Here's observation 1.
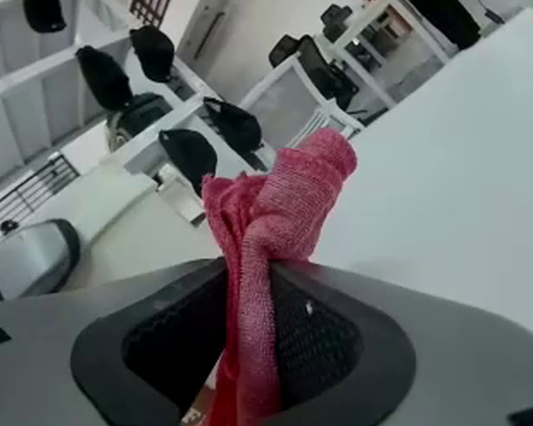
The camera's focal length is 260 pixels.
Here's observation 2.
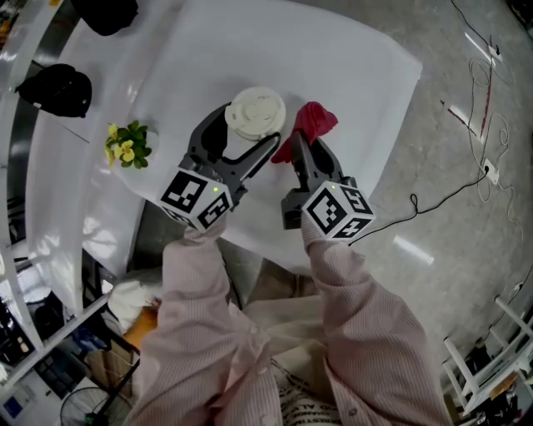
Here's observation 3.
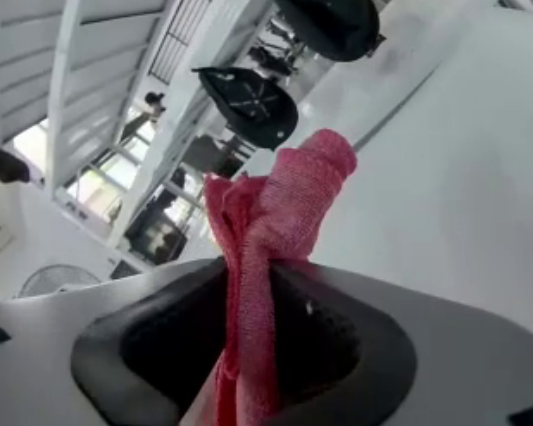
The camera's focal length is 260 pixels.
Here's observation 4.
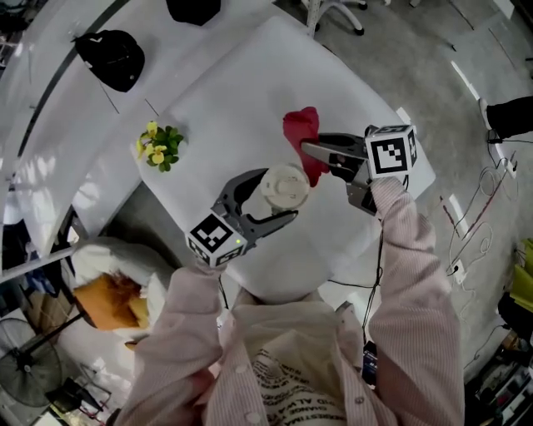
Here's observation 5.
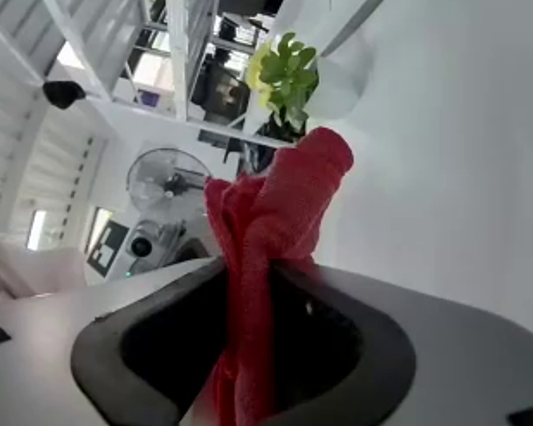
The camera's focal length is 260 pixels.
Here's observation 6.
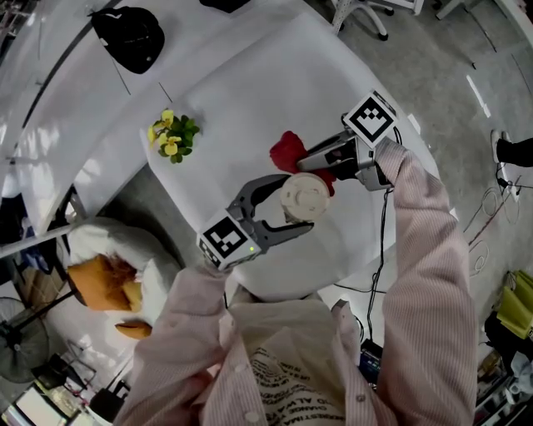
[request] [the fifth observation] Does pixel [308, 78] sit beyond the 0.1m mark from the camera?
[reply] Yep
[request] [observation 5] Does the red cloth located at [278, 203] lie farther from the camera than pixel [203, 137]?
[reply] Nope
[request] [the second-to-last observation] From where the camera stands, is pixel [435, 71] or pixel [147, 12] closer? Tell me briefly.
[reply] Pixel [435, 71].
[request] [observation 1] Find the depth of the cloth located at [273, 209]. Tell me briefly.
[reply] Approximately 0.110m.
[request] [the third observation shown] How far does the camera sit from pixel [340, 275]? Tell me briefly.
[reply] Pixel [340, 275] sits about 0.099m away.
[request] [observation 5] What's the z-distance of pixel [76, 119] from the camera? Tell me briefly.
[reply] Around 3.070m.
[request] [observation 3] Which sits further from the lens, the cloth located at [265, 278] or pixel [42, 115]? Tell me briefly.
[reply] Pixel [42, 115] is more distant.
